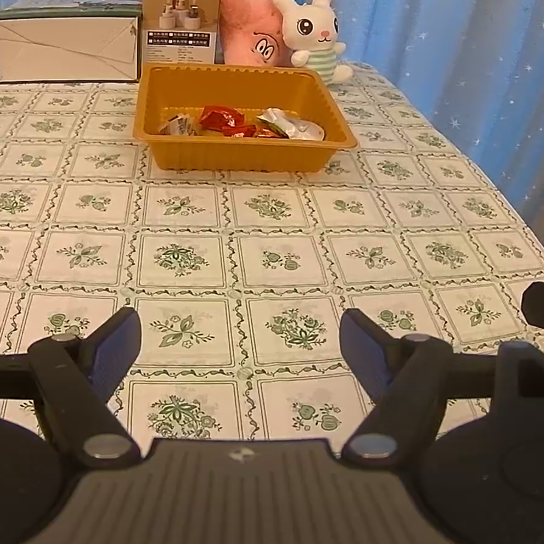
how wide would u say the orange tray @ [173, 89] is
Maybe 27.3 cm.

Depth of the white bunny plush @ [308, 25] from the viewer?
75.2 cm from the camera.

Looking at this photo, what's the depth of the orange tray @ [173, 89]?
67.4 cm from the camera.

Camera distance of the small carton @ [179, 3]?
Roughly 72.0 cm.

